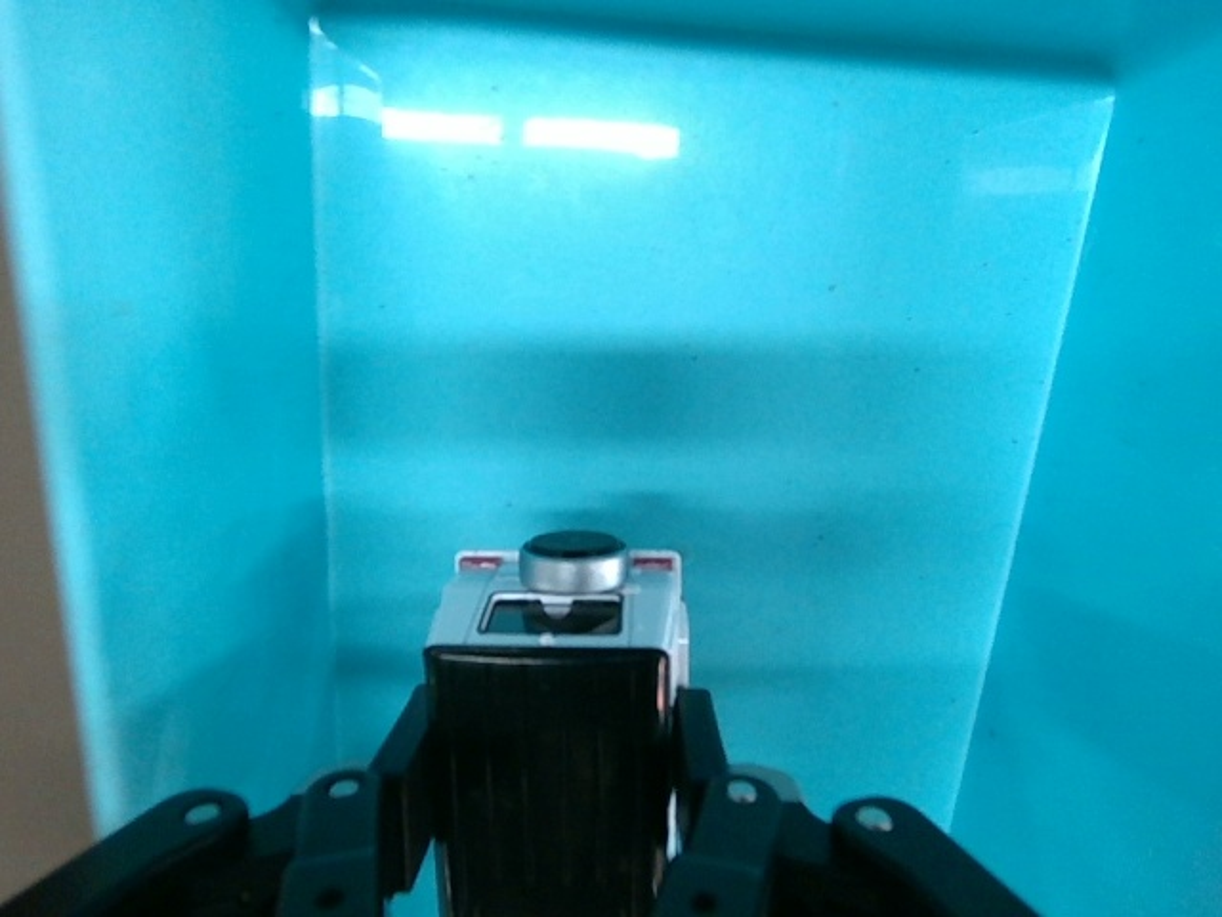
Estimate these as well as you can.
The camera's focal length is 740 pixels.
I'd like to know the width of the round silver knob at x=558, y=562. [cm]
The true width of the round silver knob at x=558, y=562 is 2.2 cm.
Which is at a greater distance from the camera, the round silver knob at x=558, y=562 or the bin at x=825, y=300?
Of the round silver knob at x=558, y=562 and the bin at x=825, y=300, the more remote from the camera is the bin.
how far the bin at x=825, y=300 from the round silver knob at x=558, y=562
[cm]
In the real scene, the bin at x=825, y=300 and the round silver knob at x=558, y=562 are separated by 12.0 cm, point to point.
